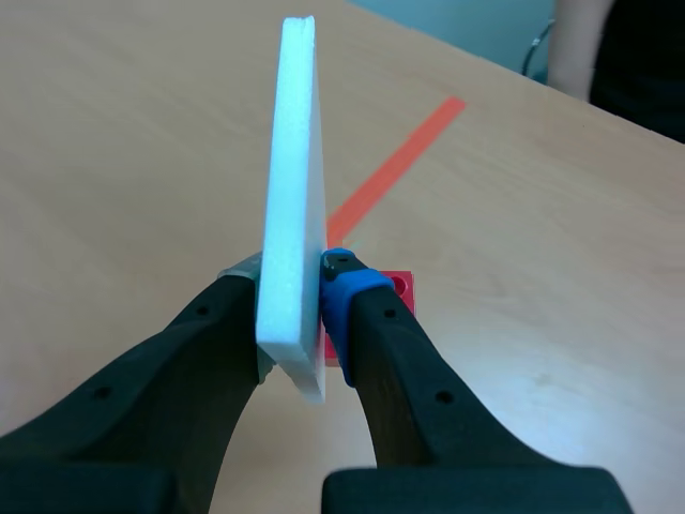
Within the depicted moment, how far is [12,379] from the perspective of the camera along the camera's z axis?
234mm

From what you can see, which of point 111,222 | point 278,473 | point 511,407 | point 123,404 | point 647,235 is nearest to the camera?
point 123,404

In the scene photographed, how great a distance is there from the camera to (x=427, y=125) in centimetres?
40.5

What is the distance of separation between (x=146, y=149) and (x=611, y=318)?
0.39 meters

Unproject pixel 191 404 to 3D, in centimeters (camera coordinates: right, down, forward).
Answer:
(-2.9, 2.8, 7.8)

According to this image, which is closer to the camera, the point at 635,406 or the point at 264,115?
the point at 635,406

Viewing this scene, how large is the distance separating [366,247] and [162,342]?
243 millimetres

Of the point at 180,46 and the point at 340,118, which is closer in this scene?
the point at 340,118

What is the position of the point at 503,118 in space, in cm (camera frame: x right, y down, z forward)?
(15.8, -14.0, 42.5)

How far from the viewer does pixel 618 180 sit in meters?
0.39

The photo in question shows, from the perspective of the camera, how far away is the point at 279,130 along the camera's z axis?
0.294ft

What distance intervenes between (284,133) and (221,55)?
0.41m

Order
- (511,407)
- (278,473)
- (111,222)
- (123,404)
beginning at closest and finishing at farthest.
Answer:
(123,404)
(278,473)
(511,407)
(111,222)

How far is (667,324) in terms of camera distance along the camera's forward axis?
0.31m

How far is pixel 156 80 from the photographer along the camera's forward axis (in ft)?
1.31

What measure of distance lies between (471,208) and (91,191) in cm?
30.1

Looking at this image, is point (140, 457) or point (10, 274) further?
point (10, 274)

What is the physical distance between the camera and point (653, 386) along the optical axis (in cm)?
27.9

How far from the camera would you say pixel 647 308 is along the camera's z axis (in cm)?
31.3

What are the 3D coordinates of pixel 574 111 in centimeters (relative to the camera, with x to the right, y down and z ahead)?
(24.3, -15.4, 44.7)

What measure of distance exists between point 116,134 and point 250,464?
289 mm

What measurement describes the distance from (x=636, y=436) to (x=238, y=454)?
243 millimetres

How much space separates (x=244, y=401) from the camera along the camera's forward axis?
0.10 m
